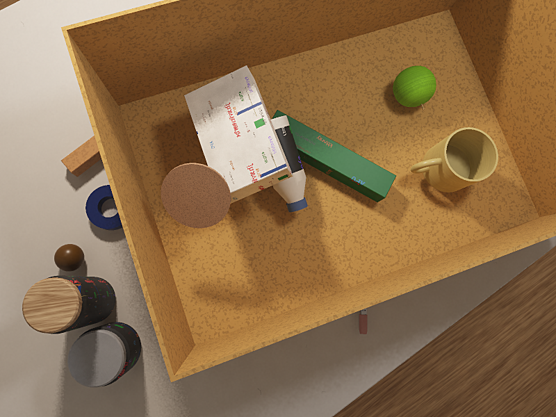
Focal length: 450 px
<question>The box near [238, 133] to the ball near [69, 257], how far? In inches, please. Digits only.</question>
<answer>11.7</answer>
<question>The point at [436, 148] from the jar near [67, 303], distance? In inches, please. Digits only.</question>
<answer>21.9</answer>
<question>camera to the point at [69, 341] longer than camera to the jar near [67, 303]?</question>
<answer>yes</answer>
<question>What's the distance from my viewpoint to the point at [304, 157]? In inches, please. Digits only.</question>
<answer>27.5</answer>
